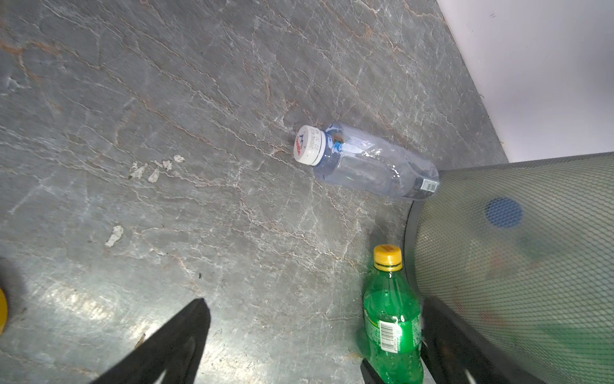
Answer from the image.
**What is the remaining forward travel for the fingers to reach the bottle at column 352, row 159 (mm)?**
125mm

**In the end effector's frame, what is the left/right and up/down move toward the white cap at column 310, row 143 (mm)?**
right by 2mm and up by 37mm

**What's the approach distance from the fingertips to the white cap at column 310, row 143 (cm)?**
12.2cm

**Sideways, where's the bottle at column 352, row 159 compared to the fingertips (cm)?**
right by 4.0cm

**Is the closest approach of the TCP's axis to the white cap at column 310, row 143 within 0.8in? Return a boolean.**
false

